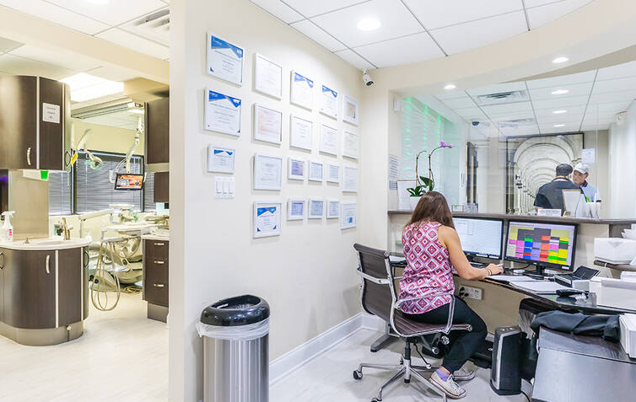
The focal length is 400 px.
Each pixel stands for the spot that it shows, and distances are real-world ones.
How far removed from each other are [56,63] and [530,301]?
4545 millimetres

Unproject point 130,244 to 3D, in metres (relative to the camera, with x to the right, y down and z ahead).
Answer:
(-2.39, 0.55, 5.11)

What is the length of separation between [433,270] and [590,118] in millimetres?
4207

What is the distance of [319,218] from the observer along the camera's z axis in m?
3.22

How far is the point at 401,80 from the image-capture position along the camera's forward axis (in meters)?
3.69

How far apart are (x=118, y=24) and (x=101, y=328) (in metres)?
2.76

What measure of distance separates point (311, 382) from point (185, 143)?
5.96ft

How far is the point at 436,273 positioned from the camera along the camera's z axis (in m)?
2.59

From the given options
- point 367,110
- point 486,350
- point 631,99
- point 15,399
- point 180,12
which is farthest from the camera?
point 631,99

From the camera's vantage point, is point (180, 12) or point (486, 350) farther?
point (486, 350)

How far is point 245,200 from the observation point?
2.54 metres

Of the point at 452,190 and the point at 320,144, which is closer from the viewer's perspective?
the point at 320,144

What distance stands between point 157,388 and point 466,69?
3.35 metres

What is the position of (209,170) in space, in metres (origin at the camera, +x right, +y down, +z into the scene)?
(-0.62, -0.18, 2.27)

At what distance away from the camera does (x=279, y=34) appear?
2.80 meters

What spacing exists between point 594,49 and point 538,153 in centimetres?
167

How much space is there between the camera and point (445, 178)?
4.36 metres

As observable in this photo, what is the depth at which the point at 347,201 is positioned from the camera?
11.9ft

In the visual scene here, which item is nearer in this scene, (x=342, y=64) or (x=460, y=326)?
(x=460, y=326)

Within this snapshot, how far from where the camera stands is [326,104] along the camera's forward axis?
3273 mm

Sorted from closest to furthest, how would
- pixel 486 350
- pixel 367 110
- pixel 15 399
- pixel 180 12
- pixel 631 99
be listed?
pixel 180 12 → pixel 15 399 → pixel 486 350 → pixel 367 110 → pixel 631 99

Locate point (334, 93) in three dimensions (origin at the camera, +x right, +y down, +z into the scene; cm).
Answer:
(14, -93, 339)

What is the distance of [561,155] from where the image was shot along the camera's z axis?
13.4 ft
